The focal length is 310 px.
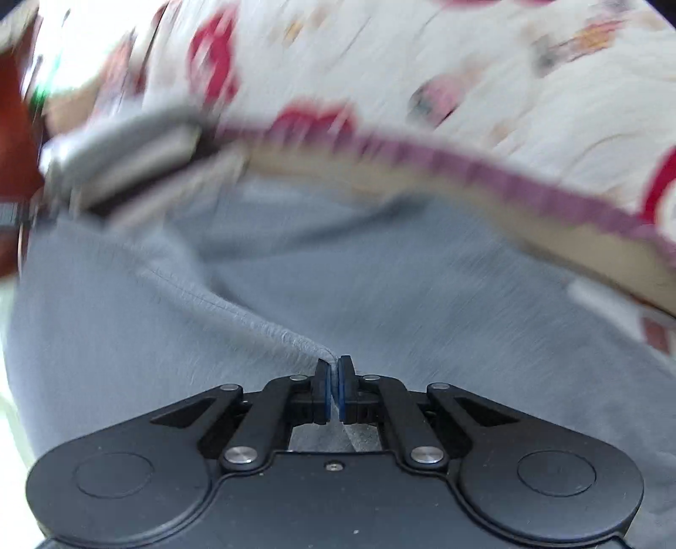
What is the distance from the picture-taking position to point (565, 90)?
238 millimetres

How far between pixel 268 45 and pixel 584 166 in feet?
1.808

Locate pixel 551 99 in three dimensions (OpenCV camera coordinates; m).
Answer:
(0.266, -0.234, 0.257)

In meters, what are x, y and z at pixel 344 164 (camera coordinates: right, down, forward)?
(0.021, -0.225, 0.521)

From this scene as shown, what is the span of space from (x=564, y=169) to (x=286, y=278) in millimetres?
383

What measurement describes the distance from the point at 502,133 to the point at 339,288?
0.965ft

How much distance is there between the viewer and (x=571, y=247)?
346 mm

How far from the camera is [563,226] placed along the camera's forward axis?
338 mm

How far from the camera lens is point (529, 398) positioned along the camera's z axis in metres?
0.240

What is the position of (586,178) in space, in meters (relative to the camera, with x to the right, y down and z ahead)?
(0.320, -0.145, 0.281)

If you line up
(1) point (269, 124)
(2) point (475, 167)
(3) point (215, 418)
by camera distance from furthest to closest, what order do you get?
(1) point (269, 124), (2) point (475, 167), (3) point (215, 418)

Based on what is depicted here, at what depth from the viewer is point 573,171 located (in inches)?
11.36

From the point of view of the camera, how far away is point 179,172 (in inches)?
22.58

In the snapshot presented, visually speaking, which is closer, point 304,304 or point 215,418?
point 215,418

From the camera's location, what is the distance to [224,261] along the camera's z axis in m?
0.412

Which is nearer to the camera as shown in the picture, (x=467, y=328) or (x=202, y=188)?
(x=467, y=328)

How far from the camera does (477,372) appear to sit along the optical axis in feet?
0.874

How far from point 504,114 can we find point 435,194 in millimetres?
171

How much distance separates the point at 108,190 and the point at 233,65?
1.177ft

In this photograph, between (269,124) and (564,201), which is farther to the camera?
(269,124)

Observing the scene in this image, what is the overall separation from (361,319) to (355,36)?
0.414m

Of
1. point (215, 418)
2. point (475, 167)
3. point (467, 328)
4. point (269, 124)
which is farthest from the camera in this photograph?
point (269, 124)

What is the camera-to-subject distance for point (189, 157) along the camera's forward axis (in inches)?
22.78
